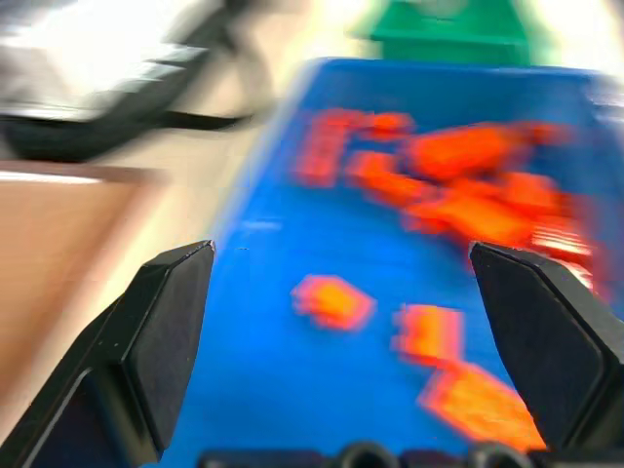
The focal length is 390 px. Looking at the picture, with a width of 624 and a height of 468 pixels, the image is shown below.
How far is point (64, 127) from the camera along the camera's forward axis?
1.154ft

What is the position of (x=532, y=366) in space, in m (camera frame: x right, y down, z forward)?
(0.044, 0.026, 0.076)

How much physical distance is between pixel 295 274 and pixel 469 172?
0.493 feet

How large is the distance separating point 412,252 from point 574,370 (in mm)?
190

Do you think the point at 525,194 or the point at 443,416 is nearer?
the point at 443,416

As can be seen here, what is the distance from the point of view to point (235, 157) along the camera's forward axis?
1.105 ft

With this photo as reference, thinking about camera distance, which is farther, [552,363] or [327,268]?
[327,268]

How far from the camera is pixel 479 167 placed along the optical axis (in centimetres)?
28.3

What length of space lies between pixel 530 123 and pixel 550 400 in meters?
0.311

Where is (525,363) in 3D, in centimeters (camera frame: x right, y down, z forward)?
(4.4, 2.6, 7.9)

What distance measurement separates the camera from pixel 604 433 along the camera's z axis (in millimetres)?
60

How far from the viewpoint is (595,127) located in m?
0.254

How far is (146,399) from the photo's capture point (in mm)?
64

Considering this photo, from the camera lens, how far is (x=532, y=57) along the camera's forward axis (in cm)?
34.2

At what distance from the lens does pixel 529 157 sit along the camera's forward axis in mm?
298

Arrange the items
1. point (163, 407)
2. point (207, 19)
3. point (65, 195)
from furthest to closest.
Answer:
point (207, 19)
point (65, 195)
point (163, 407)

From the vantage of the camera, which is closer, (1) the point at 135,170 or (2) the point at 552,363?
(2) the point at 552,363

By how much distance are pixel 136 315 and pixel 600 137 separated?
0.959ft

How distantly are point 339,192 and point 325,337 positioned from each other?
11.7 cm

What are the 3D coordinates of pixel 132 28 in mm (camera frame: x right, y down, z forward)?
(-191, -221, 409)

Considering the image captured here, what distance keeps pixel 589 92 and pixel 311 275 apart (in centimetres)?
24.1

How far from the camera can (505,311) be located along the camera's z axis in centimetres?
8.7

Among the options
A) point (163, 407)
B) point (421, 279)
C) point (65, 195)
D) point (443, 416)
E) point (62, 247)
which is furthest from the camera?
point (65, 195)
